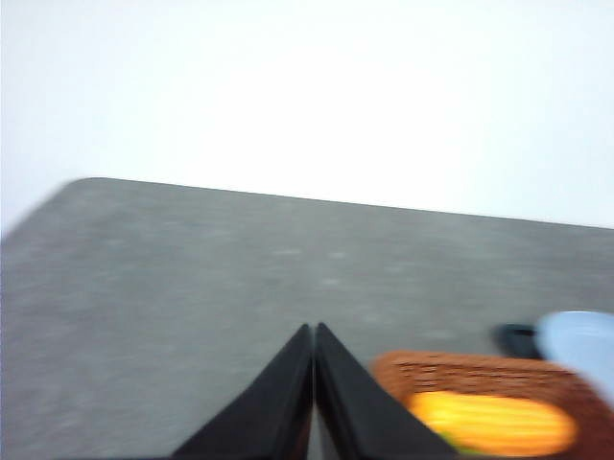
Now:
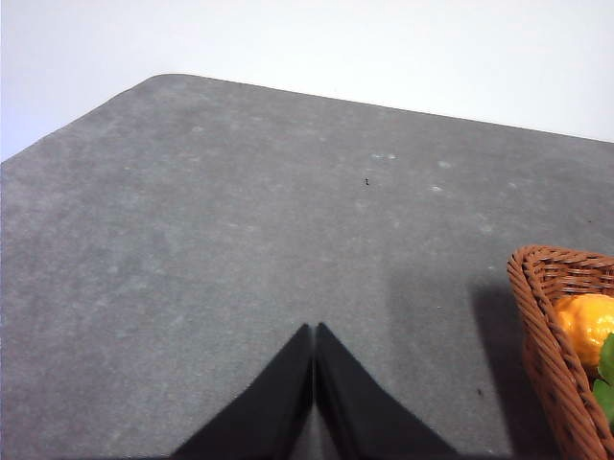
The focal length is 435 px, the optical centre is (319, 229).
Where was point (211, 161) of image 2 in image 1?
[129, 278]
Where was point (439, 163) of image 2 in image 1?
[334, 254]
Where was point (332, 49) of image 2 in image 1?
[237, 152]
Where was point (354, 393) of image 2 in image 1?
on the gripper
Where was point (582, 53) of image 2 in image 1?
[442, 149]
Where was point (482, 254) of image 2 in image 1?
[366, 345]
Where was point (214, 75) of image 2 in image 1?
[127, 176]
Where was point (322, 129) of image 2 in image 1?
[232, 229]
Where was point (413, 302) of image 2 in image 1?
hidden
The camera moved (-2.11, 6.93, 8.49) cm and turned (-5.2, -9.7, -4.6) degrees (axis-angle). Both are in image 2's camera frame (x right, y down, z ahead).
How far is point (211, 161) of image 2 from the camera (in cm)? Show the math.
Same point in image 1: (129, 278)
Lens distortion: small
With the camera's turn undone = (129, 278) rotated by (5.2, 9.7, 4.6) degrees = (210, 225)
Disparity in y = 225 − 161 = 64 px
Pixels from centre = 225 − 229 = -4 px
Depth = (focal length × move down − pixels from centre × move ahead) ÷ disparity = (435 × 6.93 − (-4) × 8.49) ÷ 64 = (3014.55 − (-33.96)) ÷ 64 = 3048.51 ÷ 64 = 47.6 cm
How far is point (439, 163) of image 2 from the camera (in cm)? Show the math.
Same point in image 1: (334, 254)
Lens distortion: small
With the camera's turn undone = (334, 254) rotated by (5.2, 9.7, 4.6) degrees = (408, 219)
Disparity in y = 219 − 163 = 56 px
Pixels from centre = 219 − 229 = -10 px
Depth = (focal length × move down − pixels from centre × move ahead) ÷ disparity = (435 × 6.93 − (-10) × 8.49) ÷ 56 = (3014.55 − (-84.9)) ÷ 56 = 3099.45 ÷ 56 = 55.3 cm
